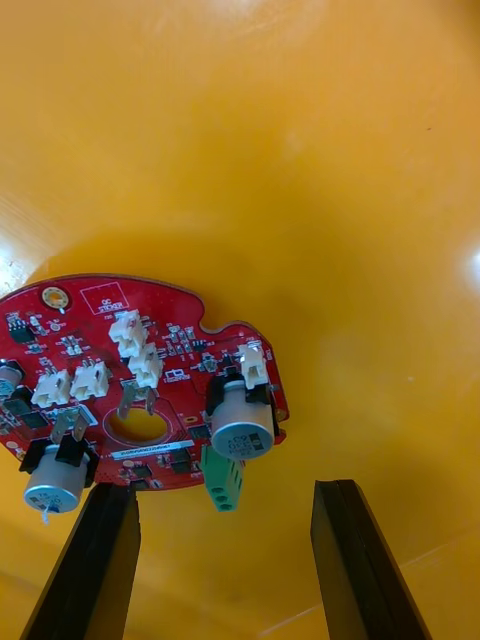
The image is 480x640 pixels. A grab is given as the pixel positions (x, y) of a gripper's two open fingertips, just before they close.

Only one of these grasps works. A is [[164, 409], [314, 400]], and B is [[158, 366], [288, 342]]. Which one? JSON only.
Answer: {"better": "A", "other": "slips"}

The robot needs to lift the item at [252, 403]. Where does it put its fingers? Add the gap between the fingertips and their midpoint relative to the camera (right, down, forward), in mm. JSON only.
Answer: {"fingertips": [[180, 405], [299, 385]], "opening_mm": 33, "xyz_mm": [2, 23, 106]}

